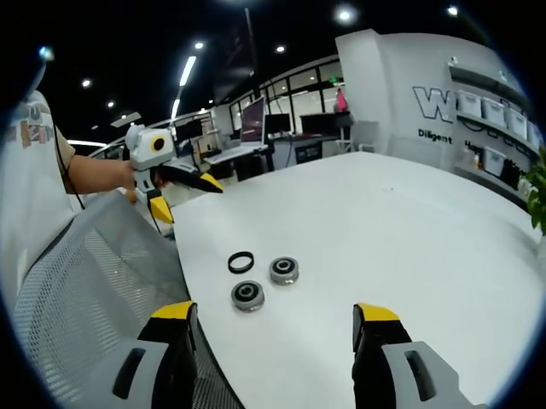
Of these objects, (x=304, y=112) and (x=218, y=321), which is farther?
(x=304, y=112)

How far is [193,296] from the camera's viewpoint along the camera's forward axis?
232 mm

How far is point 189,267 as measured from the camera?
293 mm

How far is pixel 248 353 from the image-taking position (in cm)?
15.5

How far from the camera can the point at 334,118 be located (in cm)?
207.7

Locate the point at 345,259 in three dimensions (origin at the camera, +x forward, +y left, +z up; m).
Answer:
(0.268, -0.113, -0.070)

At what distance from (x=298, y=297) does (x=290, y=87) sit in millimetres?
4300

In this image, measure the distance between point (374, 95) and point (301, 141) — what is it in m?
1.179

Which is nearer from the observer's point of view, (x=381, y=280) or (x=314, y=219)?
(x=381, y=280)

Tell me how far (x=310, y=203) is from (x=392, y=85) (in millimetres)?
2202

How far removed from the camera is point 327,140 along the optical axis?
210.2cm

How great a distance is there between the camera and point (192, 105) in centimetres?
367.8

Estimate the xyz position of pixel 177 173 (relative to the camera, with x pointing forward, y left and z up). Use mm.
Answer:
(275, 171, 74)

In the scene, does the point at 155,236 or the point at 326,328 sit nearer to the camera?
the point at 326,328

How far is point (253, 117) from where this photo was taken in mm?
790

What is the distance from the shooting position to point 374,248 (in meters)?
0.278

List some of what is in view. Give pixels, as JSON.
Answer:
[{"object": "ring", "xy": [231, 263]}]

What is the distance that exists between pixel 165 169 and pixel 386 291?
0.394 m
